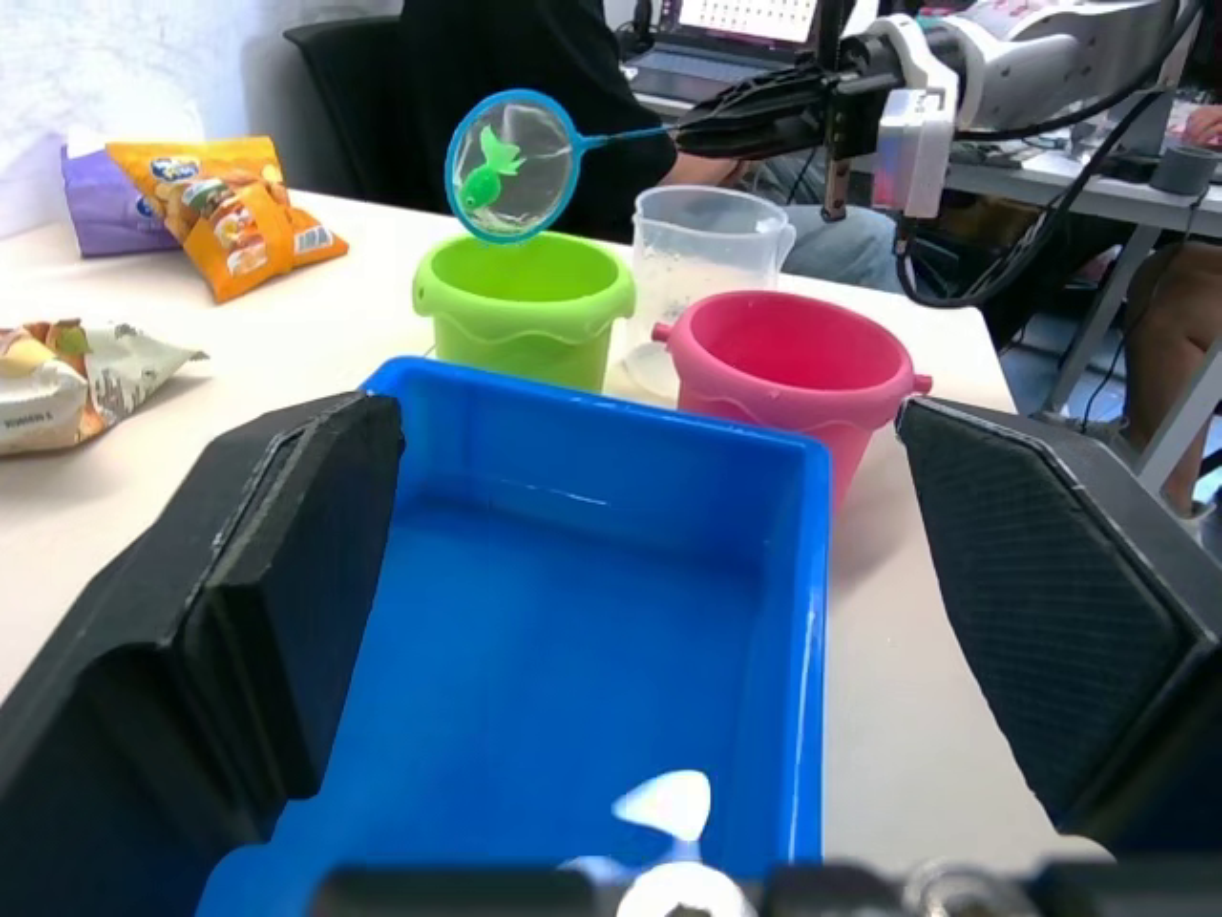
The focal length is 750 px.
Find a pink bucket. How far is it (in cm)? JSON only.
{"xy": [783, 362], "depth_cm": 40.3}
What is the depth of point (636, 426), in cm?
30.5
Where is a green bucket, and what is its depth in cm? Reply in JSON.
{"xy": [527, 310], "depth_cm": 34.4}
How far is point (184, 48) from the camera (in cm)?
73.1
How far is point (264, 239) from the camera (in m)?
0.552
